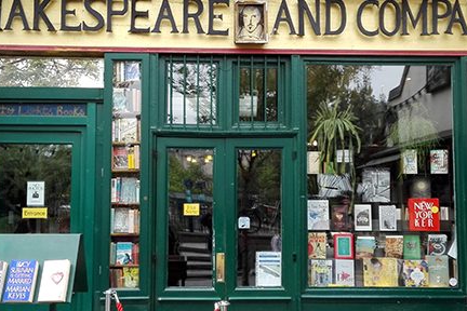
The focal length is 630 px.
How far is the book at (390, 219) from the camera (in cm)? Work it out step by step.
Endpoints: (389, 205), (389, 231)
Physical size ~ 30.2 cm
Apparent size = 231 - 205 = 26 px
Distance from the camera = focal length * physical size / apparent size = 630 * 30.2 / 26 = 731.8 cm
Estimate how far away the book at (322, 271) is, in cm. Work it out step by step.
Endpoints: (321, 259), (321, 286)
Physical size ~ 31.2 cm
Apparent size = 286 - 259 = 27 px
Distance from the camera = focal length * physical size / apparent size = 630 * 31.2 / 27 = 728.0 cm
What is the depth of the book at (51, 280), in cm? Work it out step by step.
Endpoints: (54, 259), (54, 302)
Physical size ~ 30.8 cm
Apparent size = 302 - 259 = 43 px
Distance from the camera = focal length * physical size / apparent size = 630 * 30.8 / 43 = 451.3 cm
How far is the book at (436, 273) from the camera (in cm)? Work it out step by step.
Endpoints: (437, 255), (437, 287)
Physical size ~ 36.6 cm
Apparent size = 287 - 255 = 32 px
Distance from the camera = focal length * physical size / apparent size = 630 * 36.6 / 32 = 720.6 cm
